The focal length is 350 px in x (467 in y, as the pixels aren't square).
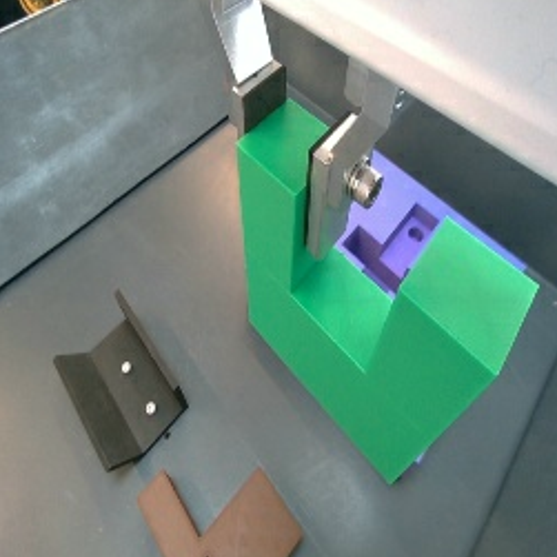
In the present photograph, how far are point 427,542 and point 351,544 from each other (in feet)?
0.235

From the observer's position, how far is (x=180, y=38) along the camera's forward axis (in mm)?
557

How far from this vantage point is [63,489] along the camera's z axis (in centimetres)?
34.7

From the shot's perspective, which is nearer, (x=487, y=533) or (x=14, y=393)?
(x=487, y=533)

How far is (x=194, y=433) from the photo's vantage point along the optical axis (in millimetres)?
371

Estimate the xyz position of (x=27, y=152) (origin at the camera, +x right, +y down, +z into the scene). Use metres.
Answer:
(-0.340, -0.129, 0.459)

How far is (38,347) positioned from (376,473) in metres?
0.407

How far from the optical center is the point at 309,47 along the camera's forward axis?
22.09 inches

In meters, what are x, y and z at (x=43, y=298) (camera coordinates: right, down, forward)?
(-0.309, 0.020, 0.446)

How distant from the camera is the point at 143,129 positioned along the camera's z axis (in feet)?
1.738

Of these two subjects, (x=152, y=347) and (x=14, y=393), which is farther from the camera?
(x=14, y=393)

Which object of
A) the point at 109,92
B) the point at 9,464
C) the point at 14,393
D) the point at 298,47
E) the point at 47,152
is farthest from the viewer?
the point at 298,47

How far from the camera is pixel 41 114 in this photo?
1.527ft

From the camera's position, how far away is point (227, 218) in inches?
19.81

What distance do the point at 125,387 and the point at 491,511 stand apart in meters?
0.393

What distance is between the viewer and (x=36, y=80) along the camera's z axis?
46.0cm

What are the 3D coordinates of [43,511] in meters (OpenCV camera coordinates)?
(-0.234, 0.174, 0.339)

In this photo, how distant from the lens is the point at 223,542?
11.85 inches

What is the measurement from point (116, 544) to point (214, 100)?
494mm

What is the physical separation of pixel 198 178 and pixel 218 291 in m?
0.164

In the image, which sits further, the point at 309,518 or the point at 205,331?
the point at 205,331

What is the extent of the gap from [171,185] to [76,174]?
5.21 inches

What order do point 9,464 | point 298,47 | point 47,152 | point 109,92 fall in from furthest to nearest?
point 298,47
point 109,92
point 47,152
point 9,464
